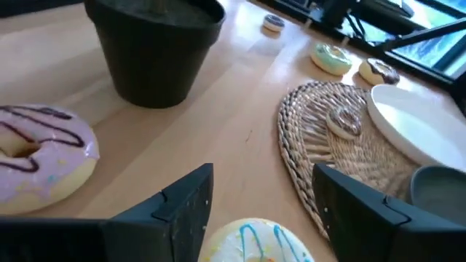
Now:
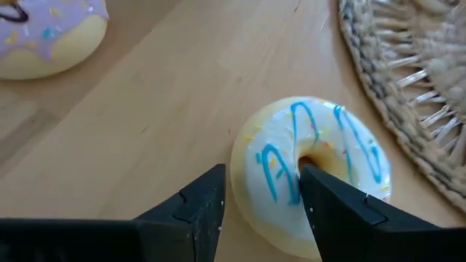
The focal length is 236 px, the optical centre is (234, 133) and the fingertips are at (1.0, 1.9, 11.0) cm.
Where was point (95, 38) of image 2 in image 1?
[86, 174]
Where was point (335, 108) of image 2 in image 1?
[274, 227]
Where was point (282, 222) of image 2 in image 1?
out of view
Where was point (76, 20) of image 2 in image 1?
[75, 165]
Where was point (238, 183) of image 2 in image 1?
out of view
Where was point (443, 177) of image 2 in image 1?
out of view
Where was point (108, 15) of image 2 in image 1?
[99, 156]
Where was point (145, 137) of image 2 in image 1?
out of view
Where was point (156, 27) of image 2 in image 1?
[137, 158]
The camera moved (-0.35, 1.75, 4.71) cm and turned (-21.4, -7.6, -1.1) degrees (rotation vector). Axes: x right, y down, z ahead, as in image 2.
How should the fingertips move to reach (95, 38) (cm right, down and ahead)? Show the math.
In image 1: (86, 174)
Lens distortion: small
Without the rotation = (86, 174) rotated by (21.4, 7.6, 1.1) degrees = (126, 82)
Disparity in y = 82 - 38 = 44 px
Pixels from centre = 82 - 133 = -51 px
Depth = (focal length * move down - pixels from centre * move ahead) / disparity = (236 * 1.75 - (-51) * 4.71) / 44 = (413 - (-240.21)) / 44 = 653.21 / 44 = 14.8 cm
Right of the camera = (x - centre x) * depth / focal length = (95 - 234) * 14.8 / 236 = -8.7 cm
Down from the camera = (y - centre y) * depth / focal length = (38 - 133) * 14.8 / 236 = -6.0 cm
From the fingertips = (right, down, depth) - fingertips = (-8.7, -6.0, 14.8) - (1.0, 1.9, 11.0) = (-9.7, -7.9, 3.8) cm
Is that point where the fingertips would close? no
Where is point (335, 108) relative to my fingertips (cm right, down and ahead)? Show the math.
In image 1: (274, 227)
Lens distortion: small
Without the rotation = (274, 227) rotated by (21.4, 7.6, 1.1) degrees = (302, 137)
Disparity in x = 302 - 335 = -33 px
Pixels from centre = 302 - 234 = 68 px
Depth = (focal length * move right - pixels from centre * move ahead) / disparity = (236 * (-0.35) - 68 * 4.71) / (-33) = (-82.6 - 320.28) / (-33) = -402.88 / (-33) = 12.2 cm
Right of the camera = (x - centre x) * depth / focal length = (335 - 234) * 12.2 / 236 = 5.2 cm
Down from the camera = (y - centre y) * depth / focal length = (108 - 133) * 12.2 / 236 = -1.3 cm
From the fingertips = (right, down, depth) - fingertips = (5.2, -1.3, 12.2) - (1.0, 1.9, 11.0) = (4.2, -3.2, 1.2) cm
Is that point where the fingertips would close? no
